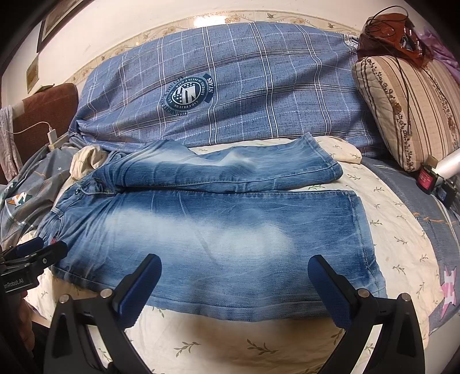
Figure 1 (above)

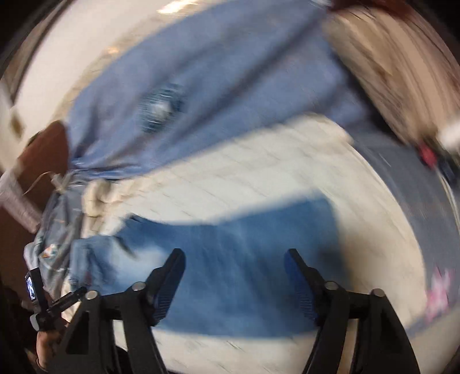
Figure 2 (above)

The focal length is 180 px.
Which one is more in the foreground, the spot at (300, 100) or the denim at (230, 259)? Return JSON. {"estimate": "denim at (230, 259)"}
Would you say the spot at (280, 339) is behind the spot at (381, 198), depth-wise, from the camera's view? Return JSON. {"estimate": false}
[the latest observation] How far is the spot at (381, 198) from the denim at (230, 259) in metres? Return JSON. {"estimate_m": 0.280}
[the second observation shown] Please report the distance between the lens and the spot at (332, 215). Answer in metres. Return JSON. {"estimate_m": 0.247}
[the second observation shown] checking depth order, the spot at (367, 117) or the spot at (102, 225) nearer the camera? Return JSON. {"estimate": "spot at (367, 117)"}
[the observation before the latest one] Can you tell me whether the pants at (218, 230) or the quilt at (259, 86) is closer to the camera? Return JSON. {"estimate": "pants"}
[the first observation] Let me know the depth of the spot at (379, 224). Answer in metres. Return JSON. {"estimate_m": 0.184}
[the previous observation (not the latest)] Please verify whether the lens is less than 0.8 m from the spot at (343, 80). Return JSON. {"estimate": true}
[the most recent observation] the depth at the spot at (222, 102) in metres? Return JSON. {"estimate_m": 0.419}
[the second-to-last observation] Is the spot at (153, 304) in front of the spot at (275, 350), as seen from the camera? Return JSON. {"estimate": false}
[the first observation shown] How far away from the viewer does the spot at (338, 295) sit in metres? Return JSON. {"estimate_m": 0.066}
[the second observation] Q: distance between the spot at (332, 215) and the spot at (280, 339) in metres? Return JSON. {"estimate_m": 0.199}
